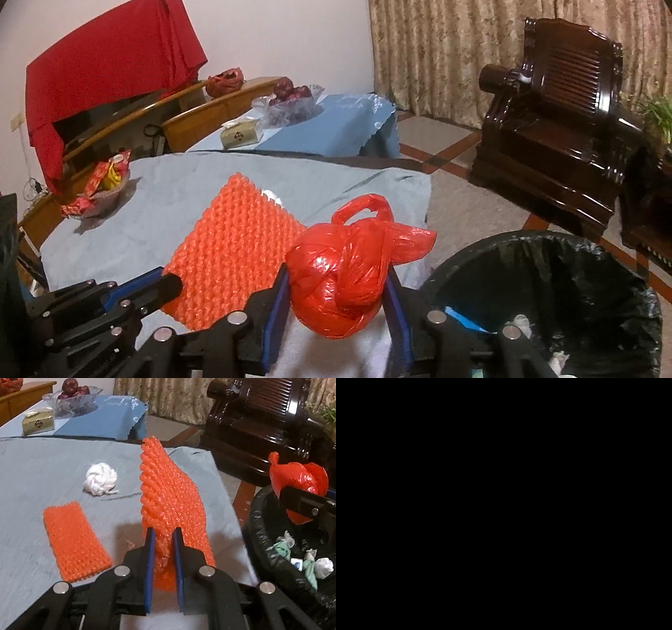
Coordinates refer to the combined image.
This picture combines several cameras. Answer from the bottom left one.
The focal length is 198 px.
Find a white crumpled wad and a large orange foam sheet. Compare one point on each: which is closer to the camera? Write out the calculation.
White crumpled wad: at (100, 480), depth ≈ 33.6 cm
Large orange foam sheet: at (172, 497), depth ≈ 14.6 cm
Comparison: 14.6 < 33.6
Answer: large orange foam sheet
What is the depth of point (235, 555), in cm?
25.3
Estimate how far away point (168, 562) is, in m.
0.109
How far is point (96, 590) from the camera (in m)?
0.061
